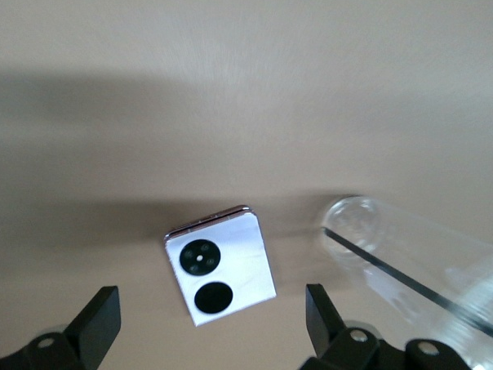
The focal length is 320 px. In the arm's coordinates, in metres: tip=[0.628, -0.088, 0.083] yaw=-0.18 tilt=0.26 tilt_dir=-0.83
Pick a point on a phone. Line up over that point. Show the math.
Phone: pixel (216, 251)
Where the gripper would land: (196, 226)
Gap right in the image ≈ 0.015 m
Gap up in the image ≈ -0.023 m
Image right, in the arm's axes = (cos(yaw), sin(yaw)) = (cos(-0.18), sin(-0.18)) = (0.984, -0.179)
Image up, in the arm's axes = (-sin(yaw), cos(yaw)) = (0.179, 0.984)
Move = gap right × image right + gap up × image up = 0.015 × (0.984, -0.179) + (-0.023) × (0.179, 0.984) = (0.011, -0.025) m
New position = tip + move = (0.628, -0.088) + (0.011, -0.025) = (0.639, -0.113) m
Distance to move = √(0.011² + (-0.025)²) = 0.027 m
Lined up before the move (within 0.02 m)? 0.027 ≥ 0.02, so no
